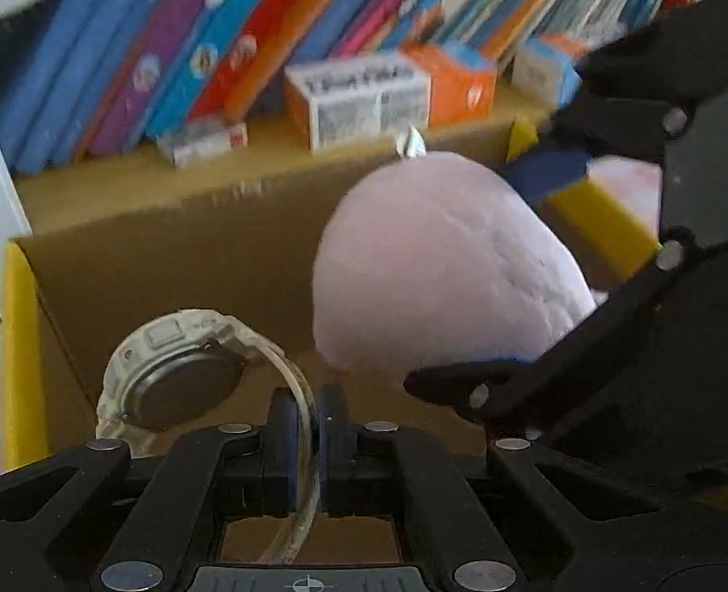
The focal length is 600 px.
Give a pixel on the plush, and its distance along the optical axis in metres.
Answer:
[439, 276], 0.172 metres

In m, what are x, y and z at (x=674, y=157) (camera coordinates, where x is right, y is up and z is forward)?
(0.075, 0.031, 0.128)

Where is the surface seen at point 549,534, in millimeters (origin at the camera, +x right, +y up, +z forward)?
(25, -31, 72)

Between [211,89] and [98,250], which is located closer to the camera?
[98,250]

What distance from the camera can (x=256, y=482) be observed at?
3.69 inches

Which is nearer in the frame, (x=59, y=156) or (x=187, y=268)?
(x=187, y=268)

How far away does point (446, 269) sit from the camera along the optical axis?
171 mm

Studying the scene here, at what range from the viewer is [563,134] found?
7.00 inches

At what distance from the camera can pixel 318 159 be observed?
0.379 metres

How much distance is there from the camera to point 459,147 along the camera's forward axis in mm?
269

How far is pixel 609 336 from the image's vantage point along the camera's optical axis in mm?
124

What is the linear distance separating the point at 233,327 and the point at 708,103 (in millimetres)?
133

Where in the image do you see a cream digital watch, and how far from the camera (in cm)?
(181,382), 15.1 cm

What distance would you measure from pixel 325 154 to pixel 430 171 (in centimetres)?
20.6

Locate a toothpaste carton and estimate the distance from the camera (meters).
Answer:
[380, 92], 0.377 meters

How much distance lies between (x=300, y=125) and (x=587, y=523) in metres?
0.355

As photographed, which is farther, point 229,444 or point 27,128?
point 27,128

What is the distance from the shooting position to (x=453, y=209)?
0.580ft

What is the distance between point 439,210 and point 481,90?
0.270 metres

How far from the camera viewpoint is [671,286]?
0.379 ft
